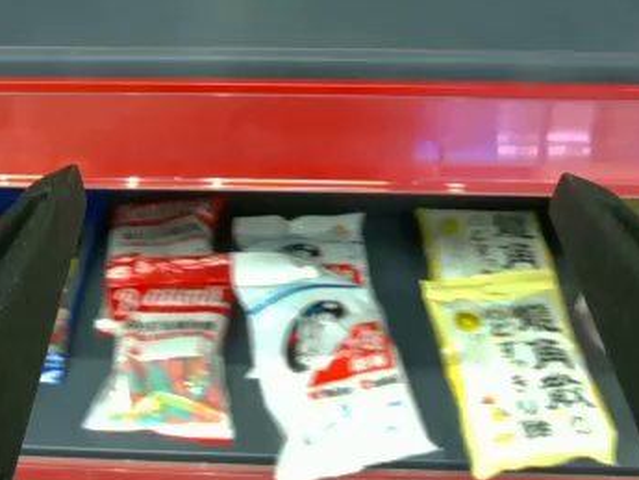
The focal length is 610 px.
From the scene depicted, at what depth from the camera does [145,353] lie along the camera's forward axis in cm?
46.1

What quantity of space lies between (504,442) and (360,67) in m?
0.340

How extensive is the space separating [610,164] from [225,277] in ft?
1.131

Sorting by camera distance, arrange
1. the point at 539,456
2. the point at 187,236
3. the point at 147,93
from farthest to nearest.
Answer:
1. the point at 187,236
2. the point at 539,456
3. the point at 147,93

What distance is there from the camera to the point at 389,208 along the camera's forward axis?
1.958 ft

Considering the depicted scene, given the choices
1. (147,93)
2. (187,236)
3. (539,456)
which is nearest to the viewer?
(147,93)

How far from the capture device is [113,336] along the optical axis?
492 mm

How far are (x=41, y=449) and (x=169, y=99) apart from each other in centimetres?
35.4

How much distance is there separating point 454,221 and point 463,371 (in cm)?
14.8

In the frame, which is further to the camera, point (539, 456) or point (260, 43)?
point (539, 456)

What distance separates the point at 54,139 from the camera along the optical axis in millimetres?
193

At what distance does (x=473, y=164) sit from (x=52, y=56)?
0.459 ft

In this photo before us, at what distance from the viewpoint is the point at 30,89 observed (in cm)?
18.8

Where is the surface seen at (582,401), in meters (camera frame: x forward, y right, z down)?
(0.466, 0.192, 0.118)

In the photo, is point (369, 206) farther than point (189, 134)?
Yes

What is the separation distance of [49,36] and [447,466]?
0.382 m

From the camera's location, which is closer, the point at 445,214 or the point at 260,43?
the point at 260,43

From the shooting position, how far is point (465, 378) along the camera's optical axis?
47.4 centimetres

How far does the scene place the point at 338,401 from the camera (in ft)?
1.430

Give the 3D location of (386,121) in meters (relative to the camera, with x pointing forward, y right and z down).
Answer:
(0.193, 0.021, -0.037)

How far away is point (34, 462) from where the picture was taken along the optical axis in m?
0.439

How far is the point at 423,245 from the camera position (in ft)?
1.857

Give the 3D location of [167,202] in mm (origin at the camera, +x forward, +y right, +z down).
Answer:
(558, -142, -34)
